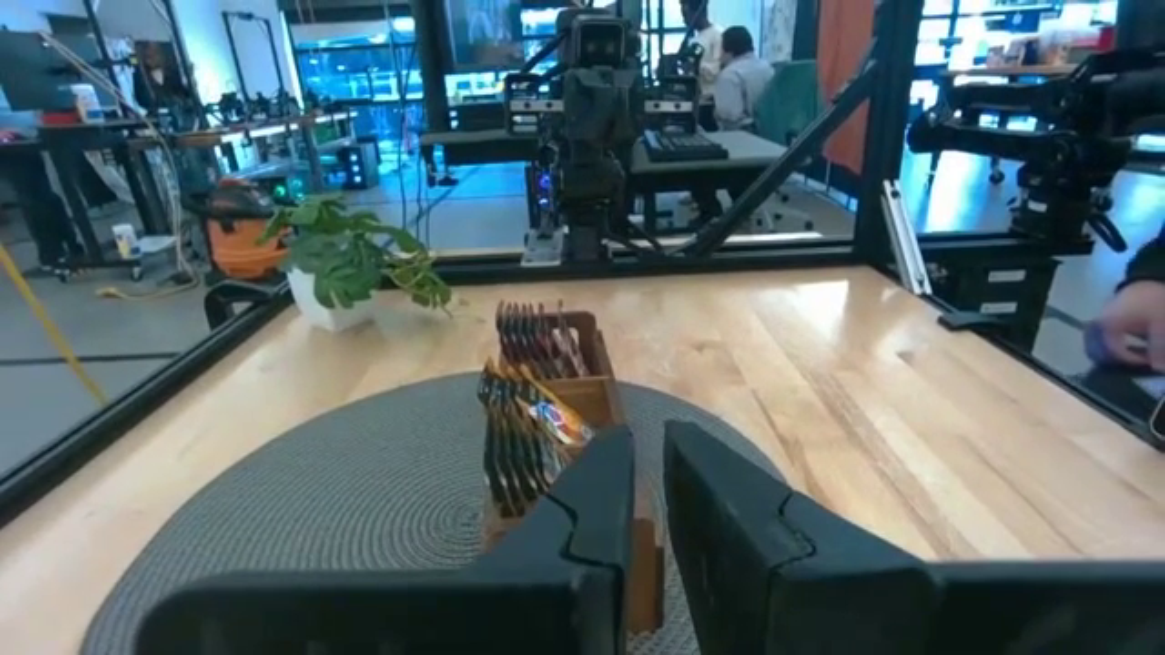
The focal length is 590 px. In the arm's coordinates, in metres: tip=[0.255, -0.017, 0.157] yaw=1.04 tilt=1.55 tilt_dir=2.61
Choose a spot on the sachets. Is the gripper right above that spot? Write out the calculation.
Sachets: at (526, 392)
Spot straight below the gripper: below the image
Error right in the image ~ -0.048 m
Error up in the image ~ 0.202 m
Image right, in the arm's axes = (cos(yaw), sin(yaw)) = (cos(1.04), sin(1.04)) = (0.506, 0.862)
Image up, in the arm's axes = (-sin(yaw), cos(yaw)) = (-0.862, 0.506)
Move = error right * image right + error up * image up = -0.048 * (0.506, 0.862) + 0.202 * (-0.862, 0.506) = (-0.198, 0.061) m
Goal = tip + move = (0.255, -0.017) + (-0.198, 0.061) = (0.057, 0.044) m
Length of the move = sqrt((-0.198)**2 + 0.061**2) = 0.207 m
Lined up (within 0.02 m)? 0.207 >= 0.02, so no
